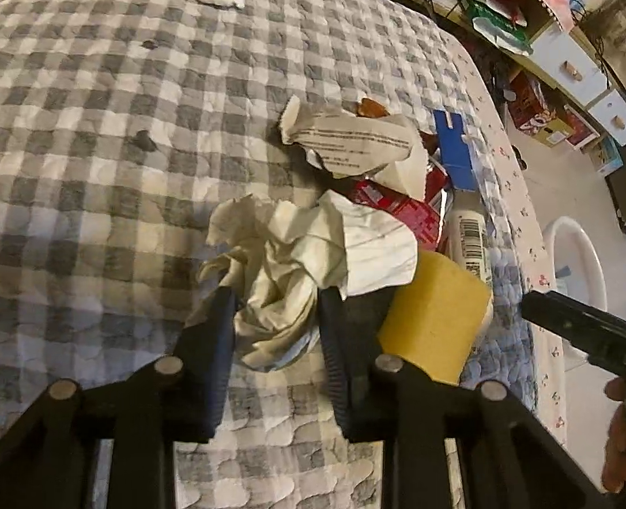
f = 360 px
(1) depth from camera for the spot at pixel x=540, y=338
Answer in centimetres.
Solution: 28.7
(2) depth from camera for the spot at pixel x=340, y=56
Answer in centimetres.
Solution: 27.9
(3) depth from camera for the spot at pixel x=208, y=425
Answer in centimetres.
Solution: 6.6
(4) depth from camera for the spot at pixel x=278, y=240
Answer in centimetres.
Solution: 11.9
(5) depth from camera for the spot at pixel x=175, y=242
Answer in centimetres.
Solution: 17.7
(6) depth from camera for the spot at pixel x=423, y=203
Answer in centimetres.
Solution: 20.8
